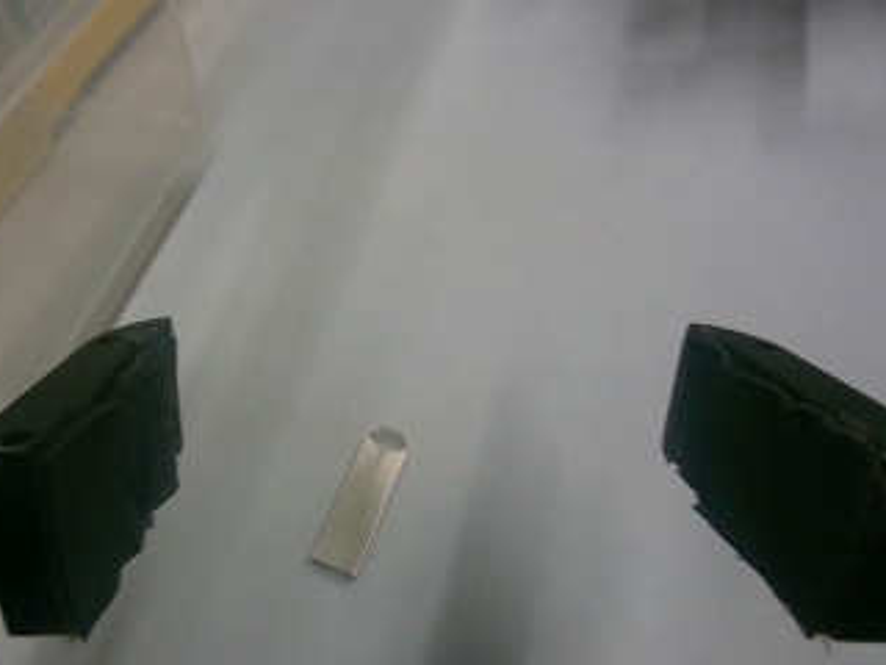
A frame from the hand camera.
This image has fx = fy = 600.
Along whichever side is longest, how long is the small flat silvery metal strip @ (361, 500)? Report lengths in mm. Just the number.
38

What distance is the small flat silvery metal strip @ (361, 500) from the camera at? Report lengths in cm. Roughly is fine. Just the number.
16

